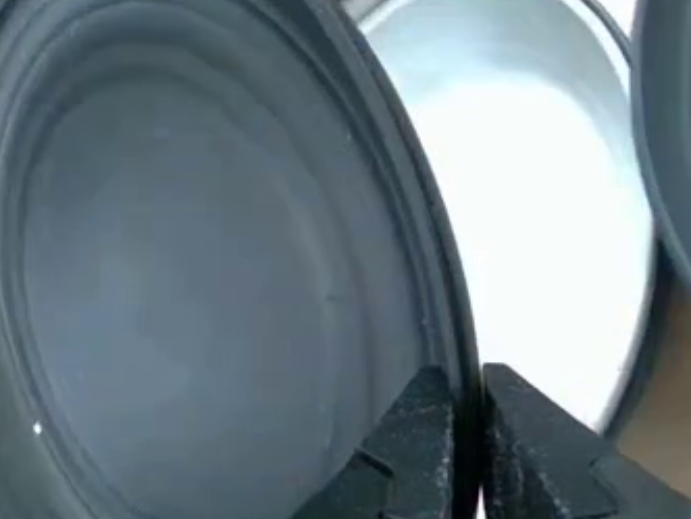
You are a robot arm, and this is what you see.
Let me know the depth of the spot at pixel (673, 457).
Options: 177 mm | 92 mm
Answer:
177 mm
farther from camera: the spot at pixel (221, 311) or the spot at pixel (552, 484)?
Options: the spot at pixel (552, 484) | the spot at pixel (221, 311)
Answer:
the spot at pixel (221, 311)
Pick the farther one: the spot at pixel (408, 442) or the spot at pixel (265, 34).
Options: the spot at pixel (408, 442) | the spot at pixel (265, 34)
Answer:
the spot at pixel (265, 34)
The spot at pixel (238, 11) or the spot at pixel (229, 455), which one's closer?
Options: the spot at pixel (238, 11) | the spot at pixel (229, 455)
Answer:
the spot at pixel (238, 11)
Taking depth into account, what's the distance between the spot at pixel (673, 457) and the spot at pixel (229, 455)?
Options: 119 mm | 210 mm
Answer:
119 mm
